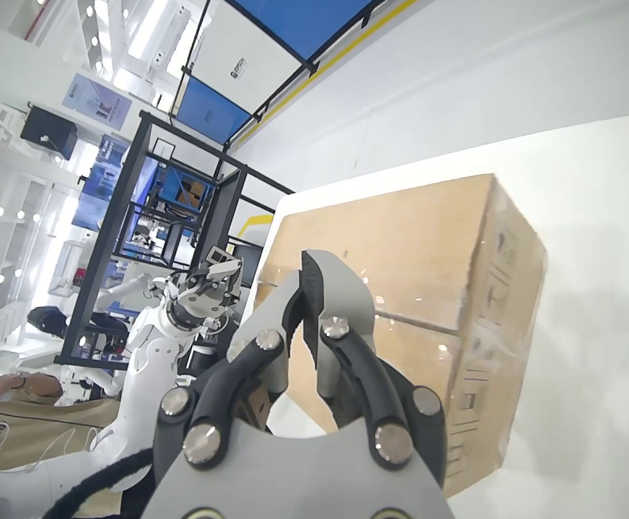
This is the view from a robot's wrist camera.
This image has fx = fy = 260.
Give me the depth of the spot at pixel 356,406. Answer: 0.069 metres.
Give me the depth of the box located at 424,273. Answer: 0.207 metres.
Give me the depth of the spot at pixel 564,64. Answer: 0.817 metres.
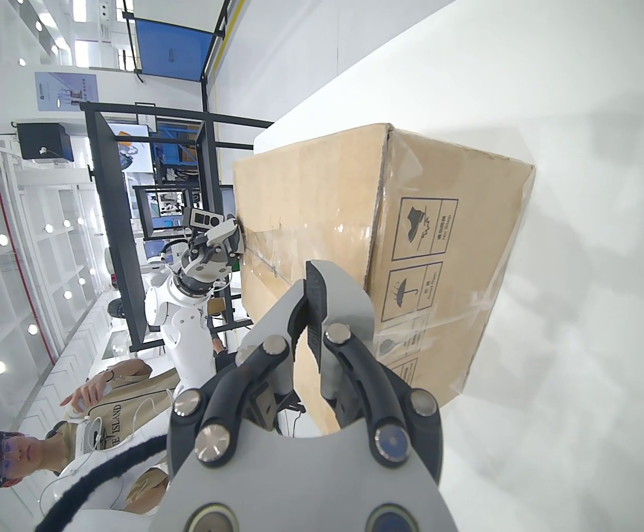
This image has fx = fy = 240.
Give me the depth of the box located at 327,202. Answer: 0.153 metres.
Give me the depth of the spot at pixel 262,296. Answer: 0.304 metres.
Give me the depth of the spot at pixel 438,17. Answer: 0.211 metres.
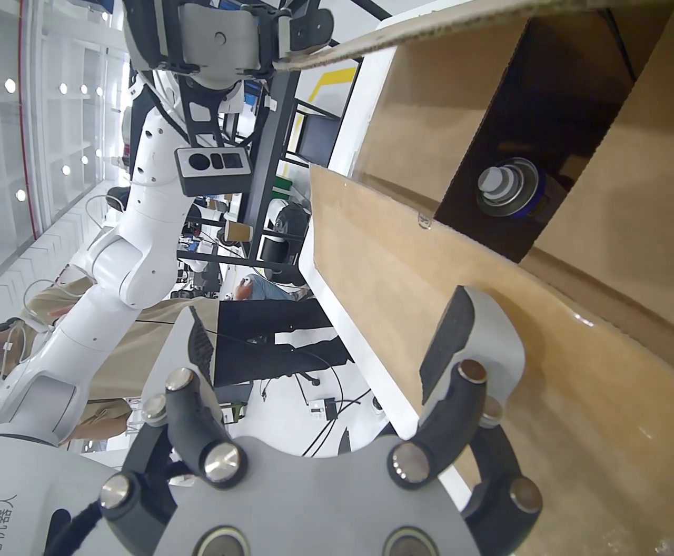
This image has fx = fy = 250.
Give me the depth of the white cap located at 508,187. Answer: 0.166 metres.
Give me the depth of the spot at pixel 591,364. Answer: 0.072 metres.
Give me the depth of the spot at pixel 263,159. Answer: 0.806 metres.
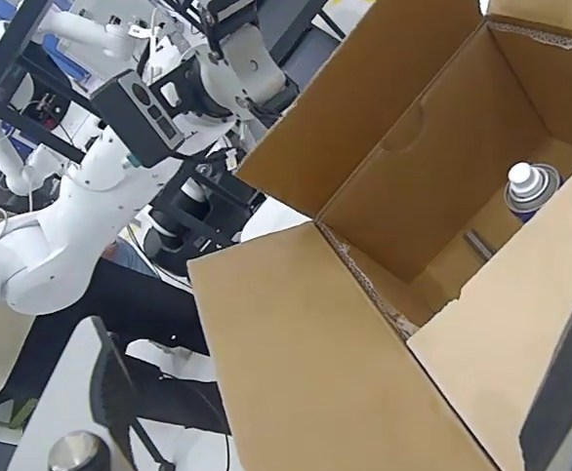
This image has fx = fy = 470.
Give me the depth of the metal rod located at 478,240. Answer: 0.468 metres.
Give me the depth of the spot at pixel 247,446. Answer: 0.253 metres.
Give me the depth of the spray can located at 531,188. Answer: 0.335 metres.
